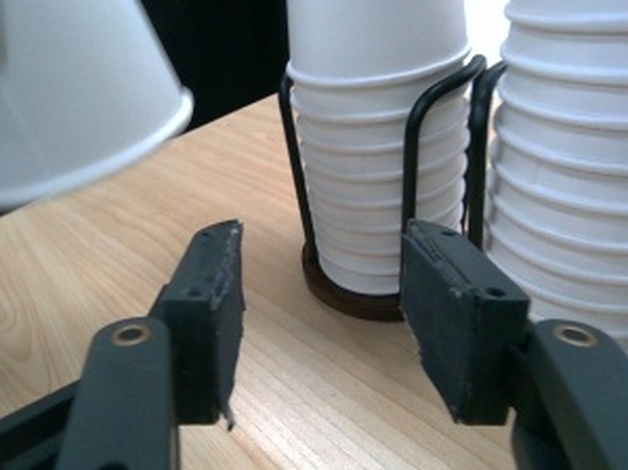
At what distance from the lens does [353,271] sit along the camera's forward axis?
0.830 ft

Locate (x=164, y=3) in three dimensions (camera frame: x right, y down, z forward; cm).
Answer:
(-38.4, -59.8, 114.1)

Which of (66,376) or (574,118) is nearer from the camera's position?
(574,118)

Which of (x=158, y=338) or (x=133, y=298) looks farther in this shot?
(x=133, y=298)

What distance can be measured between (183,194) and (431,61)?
0.279m

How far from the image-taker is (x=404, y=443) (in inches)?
7.90

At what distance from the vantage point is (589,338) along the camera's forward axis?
7.1 cm

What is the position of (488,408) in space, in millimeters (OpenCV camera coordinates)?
(29, 29, 78)

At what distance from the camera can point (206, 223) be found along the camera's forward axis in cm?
36.5

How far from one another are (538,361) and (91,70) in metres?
0.129

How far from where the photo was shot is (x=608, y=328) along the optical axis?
0.597ft

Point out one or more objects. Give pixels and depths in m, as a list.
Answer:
- held cup (49, 82): 0.119 m

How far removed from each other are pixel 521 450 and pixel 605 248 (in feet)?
0.382

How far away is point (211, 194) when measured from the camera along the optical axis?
15.87 inches

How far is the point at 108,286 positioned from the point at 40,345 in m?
0.057

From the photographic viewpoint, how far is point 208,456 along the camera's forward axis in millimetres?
205

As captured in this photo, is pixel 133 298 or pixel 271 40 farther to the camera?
pixel 271 40

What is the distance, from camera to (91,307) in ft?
0.976
